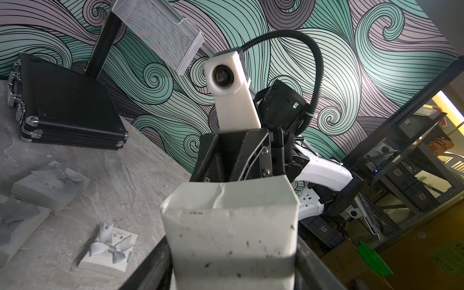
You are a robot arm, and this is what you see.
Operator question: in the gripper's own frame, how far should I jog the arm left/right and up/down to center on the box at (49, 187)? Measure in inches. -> left by 12.9 / down by 4.2
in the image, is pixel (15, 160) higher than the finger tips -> yes
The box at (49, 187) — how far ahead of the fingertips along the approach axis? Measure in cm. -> 17.1
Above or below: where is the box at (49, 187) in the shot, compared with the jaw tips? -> above
